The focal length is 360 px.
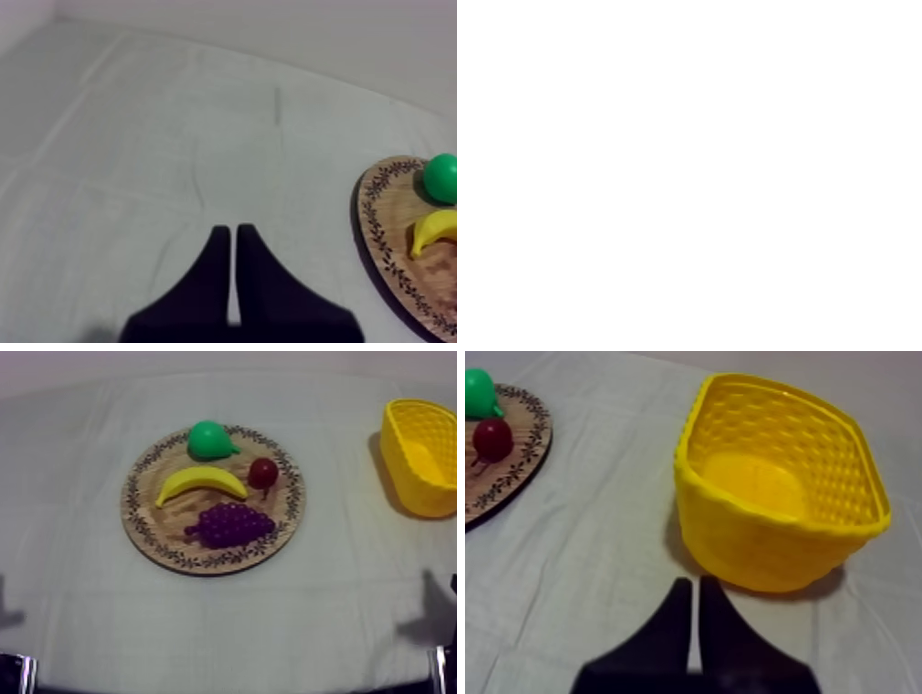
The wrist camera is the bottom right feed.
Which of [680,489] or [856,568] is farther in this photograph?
[856,568]

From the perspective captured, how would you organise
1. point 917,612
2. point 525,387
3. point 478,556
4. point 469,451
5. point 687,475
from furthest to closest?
1. point 525,387
2. point 469,451
3. point 917,612
4. point 478,556
5. point 687,475

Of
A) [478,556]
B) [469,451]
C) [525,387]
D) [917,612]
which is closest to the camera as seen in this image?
[478,556]

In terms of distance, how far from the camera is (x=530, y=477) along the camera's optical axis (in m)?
0.35

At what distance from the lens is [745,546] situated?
0.25 metres

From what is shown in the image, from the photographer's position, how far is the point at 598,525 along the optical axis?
324mm

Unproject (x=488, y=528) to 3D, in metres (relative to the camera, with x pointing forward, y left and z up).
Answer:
(0.296, 0.195, -0.005)

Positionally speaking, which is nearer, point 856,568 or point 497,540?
point 497,540

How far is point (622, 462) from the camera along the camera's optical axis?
1.267ft

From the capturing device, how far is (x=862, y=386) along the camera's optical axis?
548 mm

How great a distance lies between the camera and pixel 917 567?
0.37 meters

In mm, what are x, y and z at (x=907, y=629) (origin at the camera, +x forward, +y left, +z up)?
(305, -220, -111)

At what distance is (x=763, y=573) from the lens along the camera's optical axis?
0.28m

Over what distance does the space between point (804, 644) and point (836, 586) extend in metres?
0.08

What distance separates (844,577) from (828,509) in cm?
7.4

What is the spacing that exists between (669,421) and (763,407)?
0.13 m

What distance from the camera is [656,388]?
50.9 centimetres

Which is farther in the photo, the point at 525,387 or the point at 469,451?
the point at 525,387

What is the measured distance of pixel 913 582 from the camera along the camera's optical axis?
1.146 ft

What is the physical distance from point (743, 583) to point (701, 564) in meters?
0.04

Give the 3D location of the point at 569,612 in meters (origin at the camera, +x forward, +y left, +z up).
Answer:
(0.263, 0.099, -0.071)

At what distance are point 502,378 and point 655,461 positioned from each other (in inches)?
12.54

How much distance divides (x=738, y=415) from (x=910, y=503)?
0.943 feet
